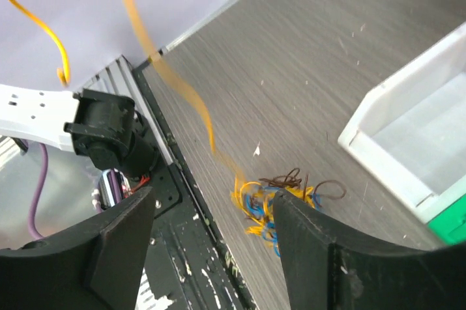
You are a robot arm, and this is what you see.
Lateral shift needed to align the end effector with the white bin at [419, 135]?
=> Right: 9.3 in.
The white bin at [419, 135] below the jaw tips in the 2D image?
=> No.
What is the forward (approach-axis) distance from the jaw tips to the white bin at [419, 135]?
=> 5.7 in.
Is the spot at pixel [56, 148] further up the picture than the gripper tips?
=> Yes.
